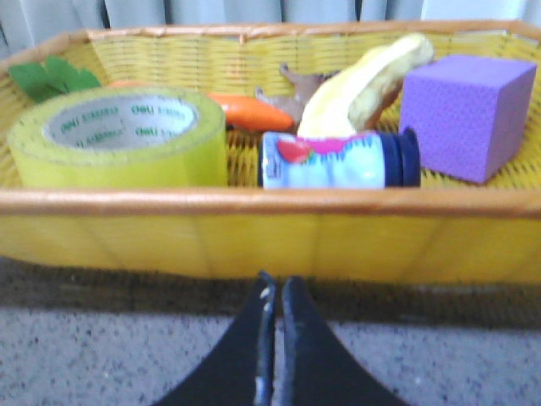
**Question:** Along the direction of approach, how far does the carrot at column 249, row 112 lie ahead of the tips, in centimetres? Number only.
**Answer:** 21.3

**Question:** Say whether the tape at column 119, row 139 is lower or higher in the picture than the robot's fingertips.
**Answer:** higher

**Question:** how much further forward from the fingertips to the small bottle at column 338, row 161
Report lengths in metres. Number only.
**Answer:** 0.101

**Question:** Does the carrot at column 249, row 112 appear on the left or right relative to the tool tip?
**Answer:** left

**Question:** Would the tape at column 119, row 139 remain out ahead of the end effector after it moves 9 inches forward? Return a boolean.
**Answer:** false

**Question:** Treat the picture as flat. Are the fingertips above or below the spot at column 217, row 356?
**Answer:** above

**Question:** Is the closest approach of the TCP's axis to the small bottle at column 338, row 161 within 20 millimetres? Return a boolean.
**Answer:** false

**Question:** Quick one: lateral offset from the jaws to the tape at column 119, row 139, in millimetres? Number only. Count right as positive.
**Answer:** -101

